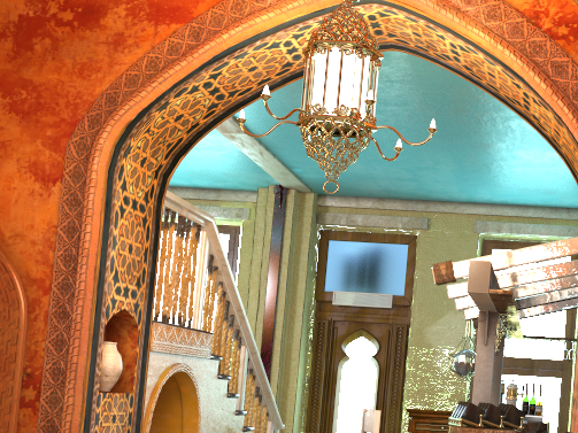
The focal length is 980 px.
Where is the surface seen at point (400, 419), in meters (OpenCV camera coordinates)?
(1.67, 3.07, 14.66)

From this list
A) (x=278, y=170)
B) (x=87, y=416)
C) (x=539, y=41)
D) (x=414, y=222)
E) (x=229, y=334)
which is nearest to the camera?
(x=539, y=41)

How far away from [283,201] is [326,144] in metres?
8.70

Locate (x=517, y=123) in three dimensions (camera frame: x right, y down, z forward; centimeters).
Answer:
(238, -101, 1041)

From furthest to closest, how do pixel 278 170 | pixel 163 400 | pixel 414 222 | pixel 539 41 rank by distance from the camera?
1. pixel 414 222
2. pixel 278 170
3. pixel 163 400
4. pixel 539 41

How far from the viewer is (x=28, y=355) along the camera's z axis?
760cm

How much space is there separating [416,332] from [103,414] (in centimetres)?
761

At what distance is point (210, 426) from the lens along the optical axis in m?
10.1

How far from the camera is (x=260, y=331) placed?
48.2 ft

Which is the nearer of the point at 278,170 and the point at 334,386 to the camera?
the point at 278,170

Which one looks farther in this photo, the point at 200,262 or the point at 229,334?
the point at 229,334

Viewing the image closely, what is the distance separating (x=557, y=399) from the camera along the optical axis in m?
14.0

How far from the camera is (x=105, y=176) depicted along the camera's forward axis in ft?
25.4

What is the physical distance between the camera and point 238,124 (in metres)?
11.7

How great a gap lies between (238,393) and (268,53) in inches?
182

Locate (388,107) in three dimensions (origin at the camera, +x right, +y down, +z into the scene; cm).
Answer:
(101, -113, 1042)

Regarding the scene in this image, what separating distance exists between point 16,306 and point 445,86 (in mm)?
4321

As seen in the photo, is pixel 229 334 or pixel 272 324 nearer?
pixel 229 334

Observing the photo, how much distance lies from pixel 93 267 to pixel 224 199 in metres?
8.17

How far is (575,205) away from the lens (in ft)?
46.3

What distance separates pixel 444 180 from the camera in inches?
532

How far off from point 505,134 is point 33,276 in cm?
544

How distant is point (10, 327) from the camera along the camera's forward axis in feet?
25.1
